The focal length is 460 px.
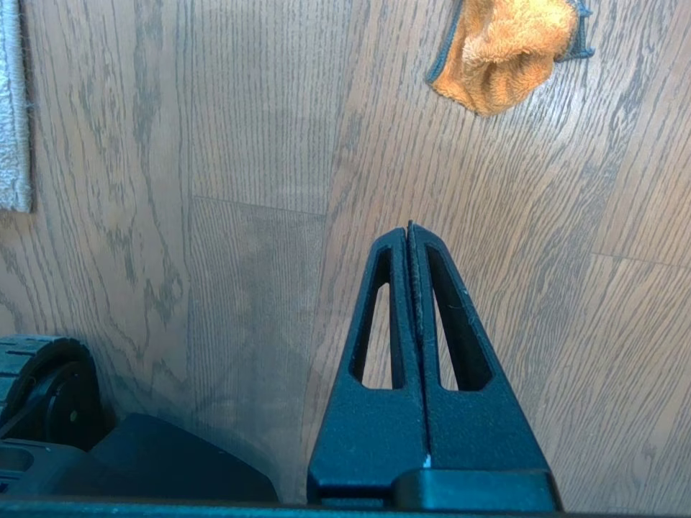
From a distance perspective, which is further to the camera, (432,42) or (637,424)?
(637,424)

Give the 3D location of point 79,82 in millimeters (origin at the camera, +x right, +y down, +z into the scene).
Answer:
(-230, -153, 409)

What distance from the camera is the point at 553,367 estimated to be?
47.3 centimetres

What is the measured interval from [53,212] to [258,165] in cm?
20.8

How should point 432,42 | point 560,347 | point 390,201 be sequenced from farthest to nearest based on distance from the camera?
point 560,347, point 390,201, point 432,42

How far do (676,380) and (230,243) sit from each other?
477 mm

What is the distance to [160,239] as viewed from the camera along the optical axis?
45.6cm

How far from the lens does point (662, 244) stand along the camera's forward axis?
41.3cm

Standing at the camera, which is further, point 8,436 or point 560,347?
point 560,347

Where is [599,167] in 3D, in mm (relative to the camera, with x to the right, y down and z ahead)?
(224, -82, 396)

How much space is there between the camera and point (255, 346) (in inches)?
19.36

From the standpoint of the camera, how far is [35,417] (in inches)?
16.32

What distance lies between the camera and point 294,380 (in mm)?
503

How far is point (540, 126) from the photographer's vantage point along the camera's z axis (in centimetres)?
39.0

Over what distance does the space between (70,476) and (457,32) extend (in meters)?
0.43

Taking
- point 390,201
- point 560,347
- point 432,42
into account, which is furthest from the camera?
point 560,347

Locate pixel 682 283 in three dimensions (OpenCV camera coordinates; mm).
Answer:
(322, 24, 422)

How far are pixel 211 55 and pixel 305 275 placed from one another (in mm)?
212

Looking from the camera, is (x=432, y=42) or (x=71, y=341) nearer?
(x=432, y=42)

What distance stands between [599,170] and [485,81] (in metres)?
0.14

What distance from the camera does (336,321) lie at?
18.73 inches

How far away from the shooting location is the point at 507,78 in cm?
33.3

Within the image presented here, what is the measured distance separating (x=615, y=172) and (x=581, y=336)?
167mm
